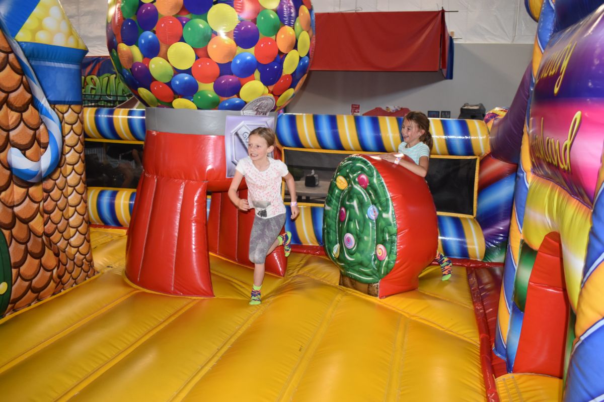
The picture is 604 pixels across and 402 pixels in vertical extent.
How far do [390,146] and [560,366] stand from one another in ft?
5.27

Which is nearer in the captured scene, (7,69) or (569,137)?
(569,137)

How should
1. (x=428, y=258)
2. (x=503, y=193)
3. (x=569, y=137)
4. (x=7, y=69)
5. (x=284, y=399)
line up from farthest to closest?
1. (x=503, y=193)
2. (x=428, y=258)
3. (x=7, y=69)
4. (x=284, y=399)
5. (x=569, y=137)

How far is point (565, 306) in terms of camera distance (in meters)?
1.66

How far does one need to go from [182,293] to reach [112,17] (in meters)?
1.30

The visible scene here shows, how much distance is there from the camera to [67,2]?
8.36 m

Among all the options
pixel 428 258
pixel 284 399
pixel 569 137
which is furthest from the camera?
pixel 428 258

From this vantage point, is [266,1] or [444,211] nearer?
[266,1]

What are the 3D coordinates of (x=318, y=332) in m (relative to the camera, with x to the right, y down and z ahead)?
(0.07, 0.55, 2.08)

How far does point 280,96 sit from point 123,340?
1.29m

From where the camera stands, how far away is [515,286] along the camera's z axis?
5.91ft

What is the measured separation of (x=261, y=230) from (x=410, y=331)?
830 millimetres

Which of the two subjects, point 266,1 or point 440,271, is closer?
point 266,1

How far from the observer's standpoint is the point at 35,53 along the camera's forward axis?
2.18m

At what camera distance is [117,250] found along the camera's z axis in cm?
301

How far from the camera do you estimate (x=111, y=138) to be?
3482 millimetres

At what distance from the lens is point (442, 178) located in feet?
10.2

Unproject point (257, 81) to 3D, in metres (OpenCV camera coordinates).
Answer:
(-0.19, -0.53, 2.22)

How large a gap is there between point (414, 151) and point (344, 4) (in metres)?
5.10

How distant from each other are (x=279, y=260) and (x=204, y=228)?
0.49m

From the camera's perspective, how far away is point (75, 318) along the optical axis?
6.99ft

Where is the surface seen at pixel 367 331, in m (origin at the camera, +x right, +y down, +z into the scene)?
(0.27, 0.54, 2.06)

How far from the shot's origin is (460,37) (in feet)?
23.0
